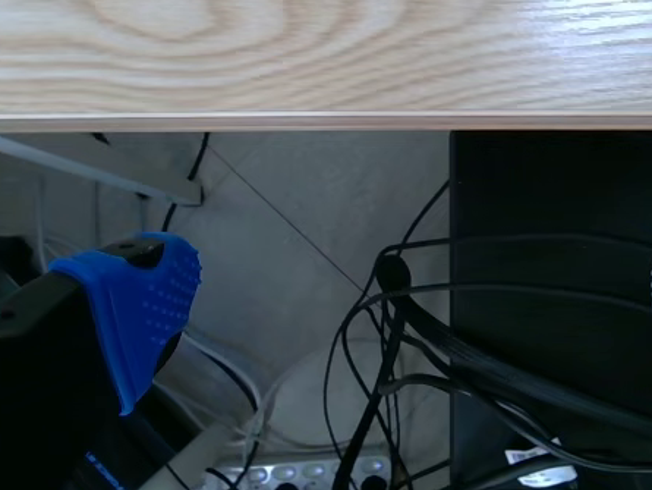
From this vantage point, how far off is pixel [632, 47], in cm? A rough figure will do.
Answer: 14 cm
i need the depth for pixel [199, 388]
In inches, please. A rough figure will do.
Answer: 33 in
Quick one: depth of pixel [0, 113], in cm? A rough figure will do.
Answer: 16 cm
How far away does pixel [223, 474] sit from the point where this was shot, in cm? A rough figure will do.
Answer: 80 cm
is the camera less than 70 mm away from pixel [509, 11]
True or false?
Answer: false
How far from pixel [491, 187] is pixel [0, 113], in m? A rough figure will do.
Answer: 0.28 m
